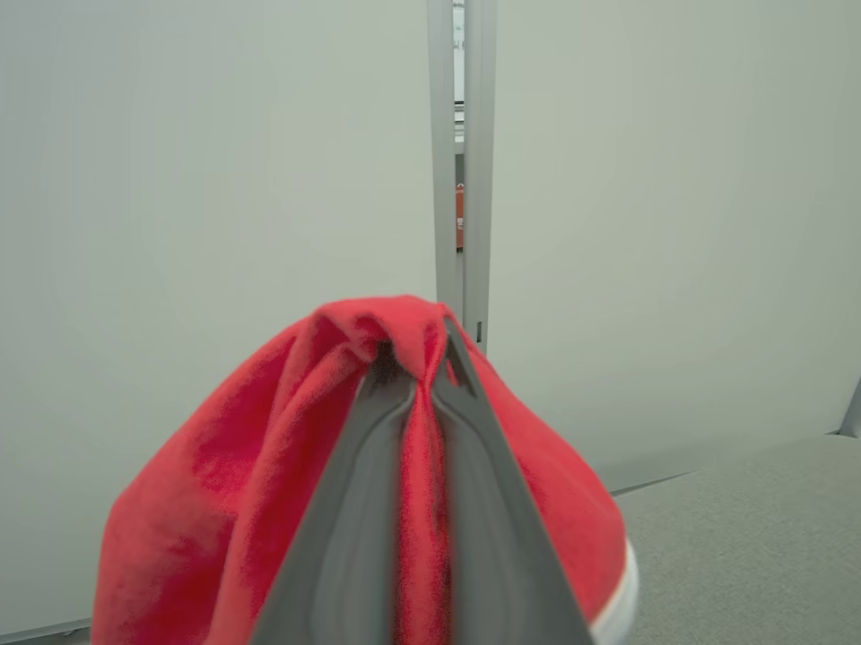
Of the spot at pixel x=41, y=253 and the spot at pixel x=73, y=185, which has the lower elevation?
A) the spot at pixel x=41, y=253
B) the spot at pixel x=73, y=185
A) the spot at pixel x=41, y=253
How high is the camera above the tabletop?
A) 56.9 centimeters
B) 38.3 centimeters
B) 38.3 centimeters
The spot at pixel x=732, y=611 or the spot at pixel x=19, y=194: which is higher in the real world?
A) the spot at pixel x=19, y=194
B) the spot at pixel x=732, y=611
A) the spot at pixel x=19, y=194
